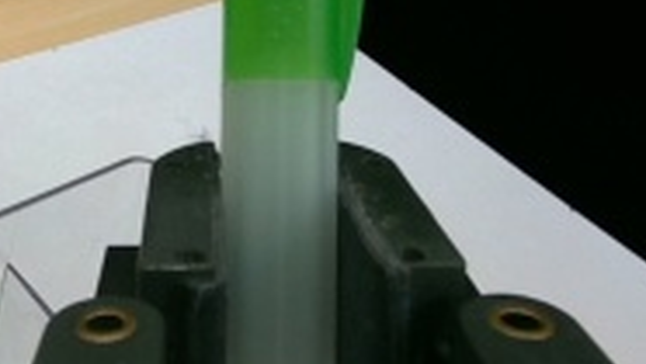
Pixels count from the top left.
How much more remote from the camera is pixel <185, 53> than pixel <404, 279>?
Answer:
About 35.8 cm
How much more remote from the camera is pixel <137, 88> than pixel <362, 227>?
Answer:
About 30.6 cm
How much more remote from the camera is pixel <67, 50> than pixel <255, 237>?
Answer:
About 30.6 cm
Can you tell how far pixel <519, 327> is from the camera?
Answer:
About 7.6 cm
